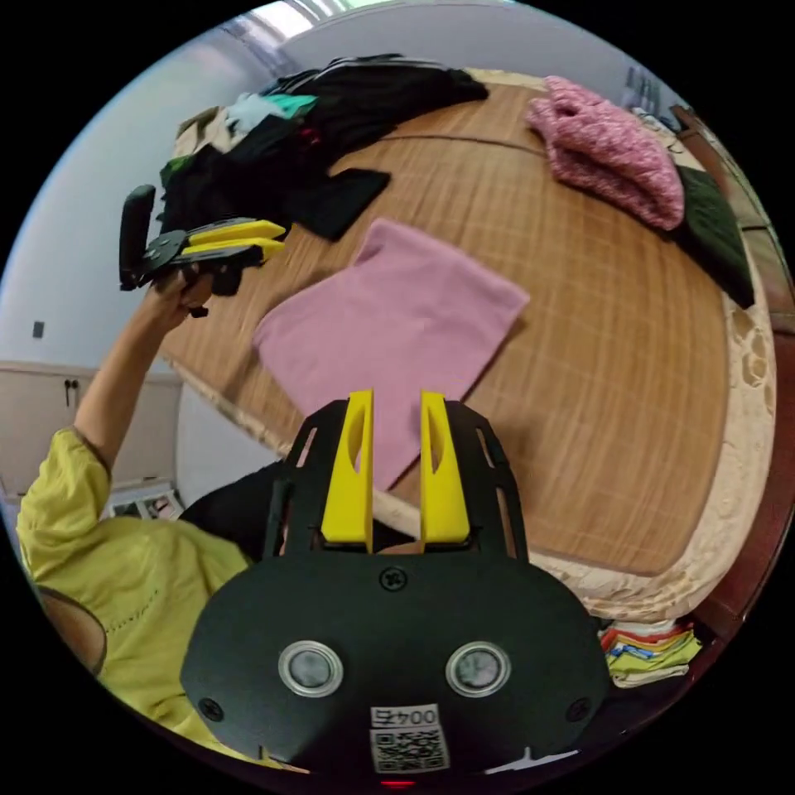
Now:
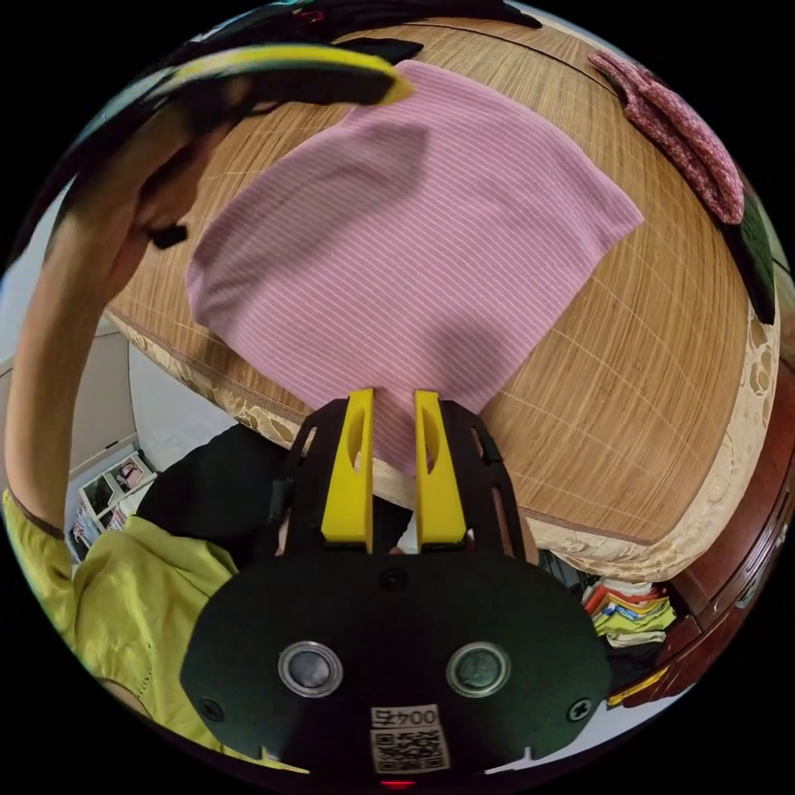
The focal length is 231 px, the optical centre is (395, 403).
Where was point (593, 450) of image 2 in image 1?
[536, 475]
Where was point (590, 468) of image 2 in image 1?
[538, 492]
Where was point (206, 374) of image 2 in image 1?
[261, 422]
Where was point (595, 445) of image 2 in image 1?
[538, 471]
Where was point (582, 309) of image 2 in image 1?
[501, 367]
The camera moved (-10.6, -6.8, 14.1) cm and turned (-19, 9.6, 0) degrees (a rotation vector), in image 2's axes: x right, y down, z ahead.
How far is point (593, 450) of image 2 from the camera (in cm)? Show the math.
In image 1: (536, 475)
Lens distortion: too large to triangulate
Estimated depth ≈ 25.7 cm
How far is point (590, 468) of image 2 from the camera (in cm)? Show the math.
In image 1: (538, 492)
Lens distortion: too large to triangulate
Estimated depth ≈ 26.5 cm
